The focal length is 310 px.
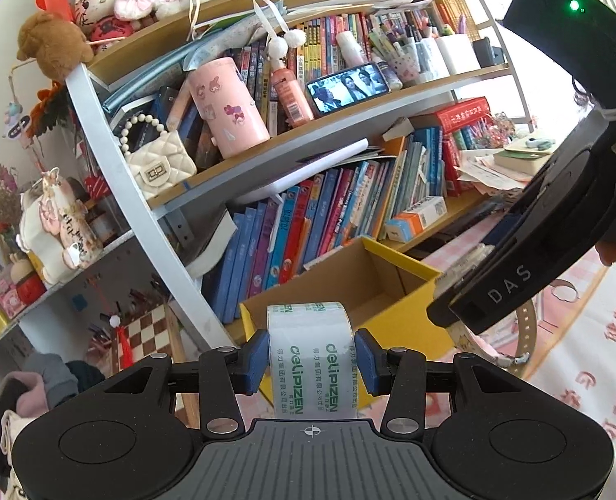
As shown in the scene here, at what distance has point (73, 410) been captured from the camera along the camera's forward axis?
52 millimetres

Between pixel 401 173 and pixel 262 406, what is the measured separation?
536 millimetres

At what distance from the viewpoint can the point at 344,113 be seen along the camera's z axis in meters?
0.50

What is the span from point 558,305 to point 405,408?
0.41 m

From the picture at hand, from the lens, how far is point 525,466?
0.04 m

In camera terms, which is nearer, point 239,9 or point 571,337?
point 571,337

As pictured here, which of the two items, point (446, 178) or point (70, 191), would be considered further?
point (446, 178)

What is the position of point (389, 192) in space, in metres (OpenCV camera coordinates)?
(0.176, -0.124, 0.641)

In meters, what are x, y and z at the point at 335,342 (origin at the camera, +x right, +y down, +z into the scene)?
(0.013, 0.045, 0.146)

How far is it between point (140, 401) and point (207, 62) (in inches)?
21.66

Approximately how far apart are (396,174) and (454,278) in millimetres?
511

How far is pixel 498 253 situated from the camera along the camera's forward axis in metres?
0.10

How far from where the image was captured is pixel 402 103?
0.64 m

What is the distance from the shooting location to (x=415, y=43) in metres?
0.48

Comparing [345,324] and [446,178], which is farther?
[446,178]

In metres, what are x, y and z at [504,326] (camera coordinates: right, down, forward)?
(0.263, 0.100, 0.341)

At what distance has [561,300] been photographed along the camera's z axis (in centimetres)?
31.6

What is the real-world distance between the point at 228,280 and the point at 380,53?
57.8cm

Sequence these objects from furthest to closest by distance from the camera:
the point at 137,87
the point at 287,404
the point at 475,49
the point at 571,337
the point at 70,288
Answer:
1. the point at 70,288
2. the point at 475,49
3. the point at 137,87
4. the point at 571,337
5. the point at 287,404

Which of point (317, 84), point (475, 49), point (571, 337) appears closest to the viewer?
point (571, 337)

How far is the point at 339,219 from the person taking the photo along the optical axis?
2.026 feet

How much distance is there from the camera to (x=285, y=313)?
0.525 ft

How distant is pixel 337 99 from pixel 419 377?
53.3cm
